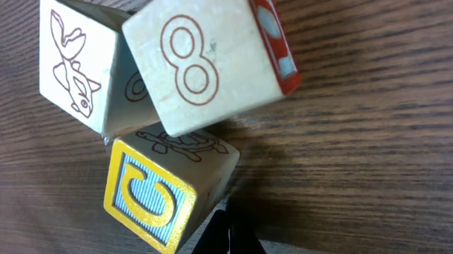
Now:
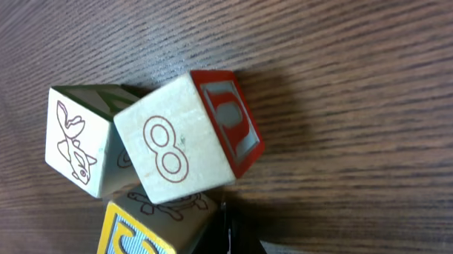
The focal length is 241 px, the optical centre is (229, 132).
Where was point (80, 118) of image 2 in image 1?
[80, 31]
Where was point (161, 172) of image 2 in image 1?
[182, 92]
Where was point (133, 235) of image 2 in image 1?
[145, 177]
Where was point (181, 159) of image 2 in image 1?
[209, 73]
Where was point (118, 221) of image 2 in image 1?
[127, 162]
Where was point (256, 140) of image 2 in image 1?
[294, 68]
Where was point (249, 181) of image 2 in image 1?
[278, 123]
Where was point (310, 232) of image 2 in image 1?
[347, 182]
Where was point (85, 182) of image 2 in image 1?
[87, 115]
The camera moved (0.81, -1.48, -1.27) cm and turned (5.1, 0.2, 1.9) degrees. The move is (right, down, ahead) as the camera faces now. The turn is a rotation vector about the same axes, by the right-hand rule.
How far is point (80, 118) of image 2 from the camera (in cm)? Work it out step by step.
Same point in image 1: (80, 31)
Lens distortion: small
Corrected for the turn = (80, 31) rotated by (-5.1, -0.2, -1.9) degrees = (81, 60)
Shift in y = 60 − 118 = -58 px
Pixels from centre = 60 − 132 = -72 px
Depth = (focal length × move down − pixels from centre × move ahead) ÷ shift = (241 × (-1.48) − (-72) × (-1.27)) ÷ (-58) = (-356.68 − 91.44) ÷ (-58) = -448.12 ÷ (-58) = 7.7 cm
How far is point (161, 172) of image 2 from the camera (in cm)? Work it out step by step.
Same point in image 1: (182, 92)
Lens distortion: small
Corrected for the turn = (182, 92) rotated by (-5.1, -0.2, -1.9) degrees = (181, 115)
Shift in y = 115 − 172 = -57 px
Pixels from centre = 115 − 132 = -17 px
Depth = (focal length × move down − pixels from centre × move ahead) ÷ shift = (241 × (-1.48) − (-17) × (-1.27)) ÷ (-57) = (-356.68 − 21.59) ÷ (-57) = -378.27 ÷ (-57) = 6.6 cm
